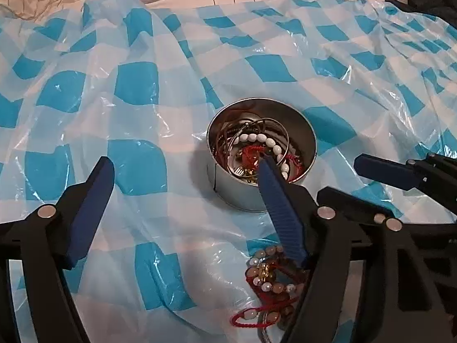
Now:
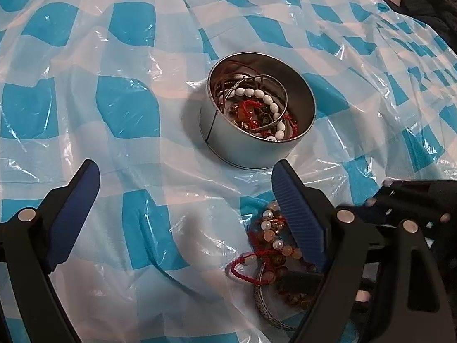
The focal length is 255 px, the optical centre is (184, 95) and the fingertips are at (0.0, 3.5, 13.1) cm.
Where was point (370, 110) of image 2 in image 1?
[379, 133]
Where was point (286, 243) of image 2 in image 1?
[290, 280]
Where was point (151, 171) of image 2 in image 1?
[160, 224]
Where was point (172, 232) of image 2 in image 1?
[182, 276]
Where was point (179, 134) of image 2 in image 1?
[187, 186]
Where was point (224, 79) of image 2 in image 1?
[226, 128]
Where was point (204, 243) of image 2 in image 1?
[212, 284]
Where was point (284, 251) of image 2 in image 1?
[289, 289]
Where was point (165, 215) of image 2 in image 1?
[174, 262]
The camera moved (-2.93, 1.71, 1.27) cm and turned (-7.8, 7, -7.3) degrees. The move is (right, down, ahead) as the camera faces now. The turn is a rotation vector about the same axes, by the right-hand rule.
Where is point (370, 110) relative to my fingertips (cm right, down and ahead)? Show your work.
In image 1: (379, 133)
Lens distortion: large, but it mostly cancels out here
With the camera's turn undone = (379, 133) rotated by (7.8, -7, 7.3) degrees = (328, 117)
Parallax in x = 328 - 370 = -42 px
Pixels from centre = 328 - 184 = 144 px
Depth = (focal length * move right - pixels from centre * move ahead) / parallax = (255 * (-2.93) - 144 * 1.27) / (-42) = (-747.15 - 182.88) / (-42) = -930.03 / (-42) = 22.1 cm
Right of the camera: about 20.0 cm
Down from the camera: about 1.6 cm
From the fingertips = (right, down, depth) - fingertips = (20.0, 1.6, 22.1) - (0.0, 3.5, 13.1) = (20.0, -1.9, 9.0) cm
Between the fingers? no
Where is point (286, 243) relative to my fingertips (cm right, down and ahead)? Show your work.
In image 1: (290, 280)
Lens distortion: large, but it mostly cancels out here
With the camera's turn undone = (290, 280) rotated by (7.8, -7, 7.3) degrees = (229, 235)
Parallax in x = 229 - 286 = -57 px
Pixels from centre = 229 - 184 = 45 px
Depth = (focal length * move right - pixels from centre * move ahead) / parallax = (255 * (-2.93) - 45 * 1.27) / (-57) = (-747.15 - 57.15) / (-57) = -804.3 / (-57) = 14.1 cm
Right of the camera: about 6.9 cm
Down from the camera: about 9.9 cm
From the fingertips = (right, down, depth) - fingertips = (6.9, 9.9, 14.1) - (0.0, 3.5, 13.1) = (6.9, 6.4, 1.0) cm
Between the fingers? no
